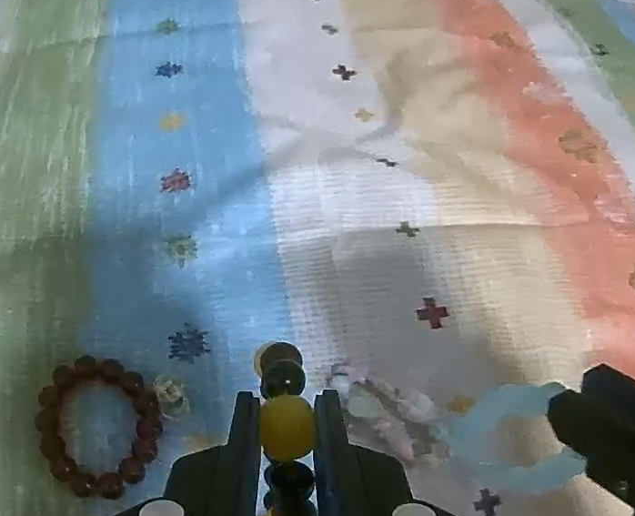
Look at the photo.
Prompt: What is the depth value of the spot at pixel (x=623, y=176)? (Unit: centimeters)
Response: 44.3

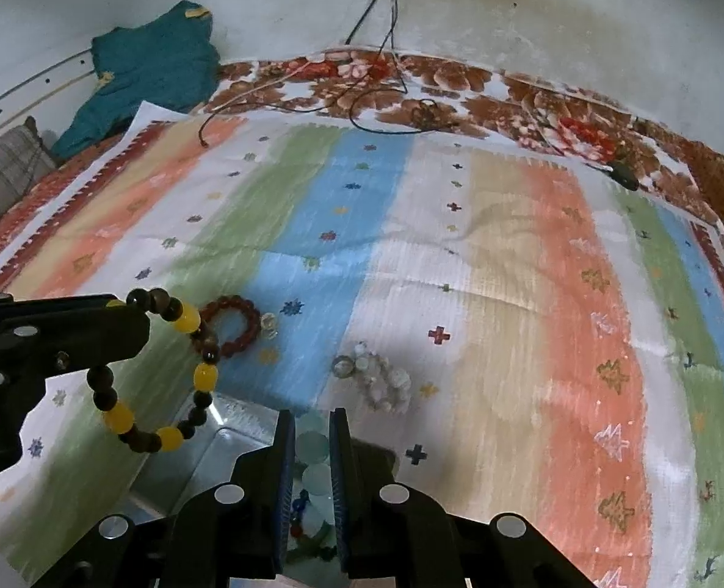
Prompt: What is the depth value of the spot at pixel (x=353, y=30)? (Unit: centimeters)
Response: 83.4

